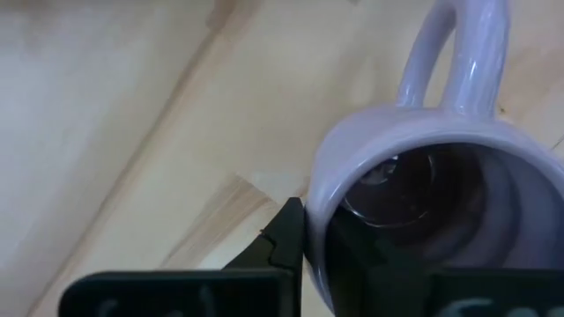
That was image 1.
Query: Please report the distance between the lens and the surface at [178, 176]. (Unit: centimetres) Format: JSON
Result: {"answer_cm": 18.7}
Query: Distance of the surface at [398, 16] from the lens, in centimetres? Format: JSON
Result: {"answer_cm": 17.3}
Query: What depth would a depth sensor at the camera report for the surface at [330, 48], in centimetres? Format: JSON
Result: {"answer_cm": 17.5}
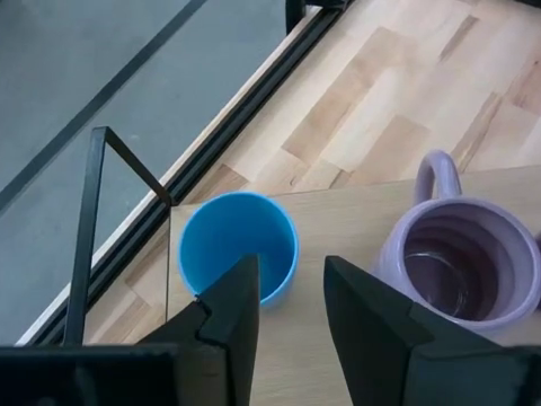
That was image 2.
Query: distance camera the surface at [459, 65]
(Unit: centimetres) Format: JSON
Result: {"answer_cm": 44.7}
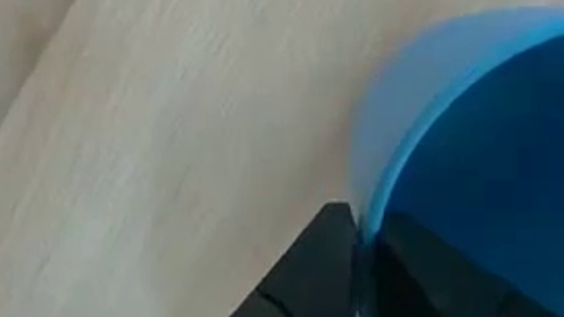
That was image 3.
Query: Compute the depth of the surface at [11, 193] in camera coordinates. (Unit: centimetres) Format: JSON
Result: {"answer_cm": 21.0}
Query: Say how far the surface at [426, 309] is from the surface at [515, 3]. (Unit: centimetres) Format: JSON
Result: {"answer_cm": 15.5}
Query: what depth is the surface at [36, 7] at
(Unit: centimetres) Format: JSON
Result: {"answer_cm": 25.2}
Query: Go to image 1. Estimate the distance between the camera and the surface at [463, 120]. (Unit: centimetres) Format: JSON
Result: {"answer_cm": 8.0}
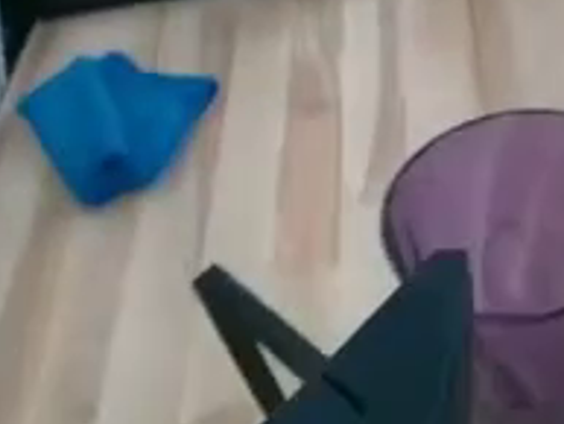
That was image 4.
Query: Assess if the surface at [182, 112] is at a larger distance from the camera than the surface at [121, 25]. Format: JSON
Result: {"answer": false}
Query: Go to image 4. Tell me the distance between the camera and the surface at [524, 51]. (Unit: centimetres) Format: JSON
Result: {"answer_cm": 65.5}
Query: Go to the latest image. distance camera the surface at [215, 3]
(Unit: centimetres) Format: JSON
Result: {"answer_cm": 80.9}
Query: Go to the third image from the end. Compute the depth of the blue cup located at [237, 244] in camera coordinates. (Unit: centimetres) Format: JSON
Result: {"answer_cm": 30.7}
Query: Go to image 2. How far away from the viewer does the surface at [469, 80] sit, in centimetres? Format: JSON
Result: {"answer_cm": 43.8}
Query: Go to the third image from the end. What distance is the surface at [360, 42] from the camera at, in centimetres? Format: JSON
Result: {"answer_cm": 47.9}
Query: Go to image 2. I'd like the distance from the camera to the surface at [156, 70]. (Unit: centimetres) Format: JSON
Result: {"answer_cm": 166.3}
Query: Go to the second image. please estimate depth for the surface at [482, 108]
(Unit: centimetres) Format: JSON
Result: {"answer_cm": 42.0}
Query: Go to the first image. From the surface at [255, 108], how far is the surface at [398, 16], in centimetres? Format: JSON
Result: {"answer_cm": 10.5}
